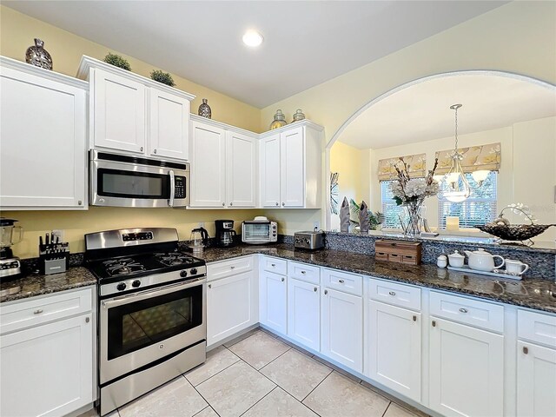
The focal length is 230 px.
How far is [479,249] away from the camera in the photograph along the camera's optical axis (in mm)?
1738

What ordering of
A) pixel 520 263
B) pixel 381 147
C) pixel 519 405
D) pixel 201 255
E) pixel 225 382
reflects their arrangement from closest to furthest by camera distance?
pixel 519 405 → pixel 520 263 → pixel 225 382 → pixel 201 255 → pixel 381 147

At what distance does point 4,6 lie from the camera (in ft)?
5.68

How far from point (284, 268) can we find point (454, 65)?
2346 mm

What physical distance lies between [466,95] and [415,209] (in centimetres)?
230

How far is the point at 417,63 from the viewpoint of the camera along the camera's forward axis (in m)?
2.13

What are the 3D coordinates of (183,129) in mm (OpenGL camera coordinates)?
(-932, 786, -2281)

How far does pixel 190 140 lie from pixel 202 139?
0.48ft

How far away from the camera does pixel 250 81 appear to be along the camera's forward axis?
2.78 meters

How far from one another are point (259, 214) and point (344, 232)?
1402mm

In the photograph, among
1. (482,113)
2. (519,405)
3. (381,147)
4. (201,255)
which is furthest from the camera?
(381,147)

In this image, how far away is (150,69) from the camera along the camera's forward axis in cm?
247

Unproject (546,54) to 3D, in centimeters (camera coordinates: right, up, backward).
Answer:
(183, 105, -157)

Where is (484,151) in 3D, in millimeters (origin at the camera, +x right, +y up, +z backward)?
(4211, 1161, -4711)

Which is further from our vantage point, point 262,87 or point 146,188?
point 262,87

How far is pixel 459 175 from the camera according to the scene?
13.0 feet

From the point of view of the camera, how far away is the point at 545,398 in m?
1.17

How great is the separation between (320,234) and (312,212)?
384 millimetres

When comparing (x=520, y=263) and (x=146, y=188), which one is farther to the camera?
(x=146, y=188)

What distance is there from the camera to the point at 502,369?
127 cm

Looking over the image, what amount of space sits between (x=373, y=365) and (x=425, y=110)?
3.77m

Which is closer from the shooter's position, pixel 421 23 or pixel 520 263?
pixel 520 263

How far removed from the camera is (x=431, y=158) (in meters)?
5.37
